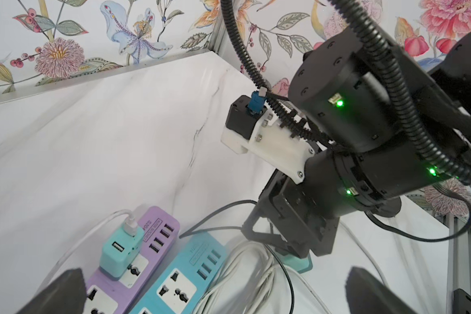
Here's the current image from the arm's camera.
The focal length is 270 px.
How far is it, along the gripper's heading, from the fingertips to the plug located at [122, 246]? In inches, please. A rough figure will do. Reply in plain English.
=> The forward distance from the fingertips along the gripper's pointing direction to the plug located at [122, 246] is 5 inches.
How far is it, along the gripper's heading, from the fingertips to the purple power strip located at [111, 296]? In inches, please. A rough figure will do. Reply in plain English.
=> The forward distance from the fingertips along the gripper's pointing direction to the purple power strip located at [111, 296] is 4 inches.
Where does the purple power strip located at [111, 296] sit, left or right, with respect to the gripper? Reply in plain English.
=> For alignment with the purple power strip located at [111, 296], the direction of travel is left.
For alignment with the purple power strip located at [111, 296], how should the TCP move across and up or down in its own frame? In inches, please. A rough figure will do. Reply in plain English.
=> To center the purple power strip located at [111, 296] on the tool axis, the gripper moves 4 inches left and 7 inches down.
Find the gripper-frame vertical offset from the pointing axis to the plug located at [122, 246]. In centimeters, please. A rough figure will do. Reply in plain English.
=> In the end effector's frame, the vertical correction needed to align with the plug located at [122, 246] is 13 centimeters down.
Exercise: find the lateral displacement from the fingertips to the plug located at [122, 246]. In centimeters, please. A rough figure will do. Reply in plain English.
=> The TCP must translate sideways to align with the plug located at [122, 246], by 9 centimeters left.
